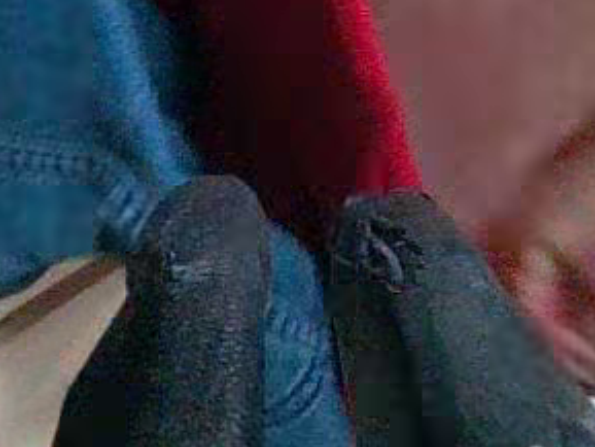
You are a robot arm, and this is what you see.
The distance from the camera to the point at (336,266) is 8.9cm.
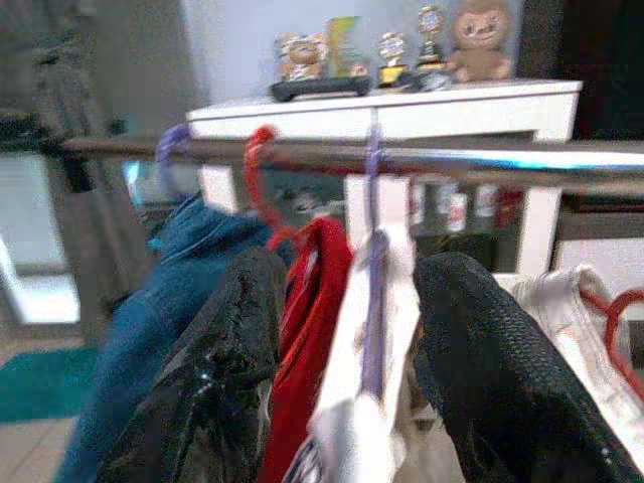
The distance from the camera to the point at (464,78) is 98.9cm.
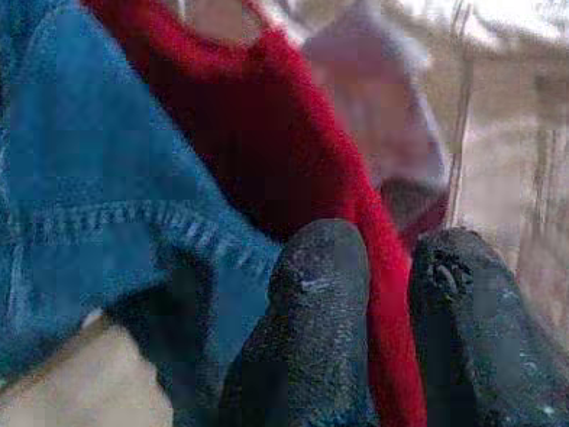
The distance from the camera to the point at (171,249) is 21.0cm.
